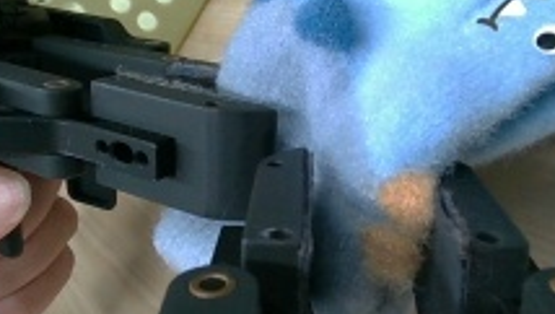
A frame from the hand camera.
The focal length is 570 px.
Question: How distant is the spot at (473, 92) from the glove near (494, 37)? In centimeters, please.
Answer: 1 centimetre

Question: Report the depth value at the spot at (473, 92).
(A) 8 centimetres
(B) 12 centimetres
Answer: A

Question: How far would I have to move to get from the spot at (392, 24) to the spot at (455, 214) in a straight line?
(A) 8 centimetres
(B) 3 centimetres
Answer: B

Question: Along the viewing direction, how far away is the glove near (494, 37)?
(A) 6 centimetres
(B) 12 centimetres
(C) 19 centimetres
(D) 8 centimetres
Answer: D

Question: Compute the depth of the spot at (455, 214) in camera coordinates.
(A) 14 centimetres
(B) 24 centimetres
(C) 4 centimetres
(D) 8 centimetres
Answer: D

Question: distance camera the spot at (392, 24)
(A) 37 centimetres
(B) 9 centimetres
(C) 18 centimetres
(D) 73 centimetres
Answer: B

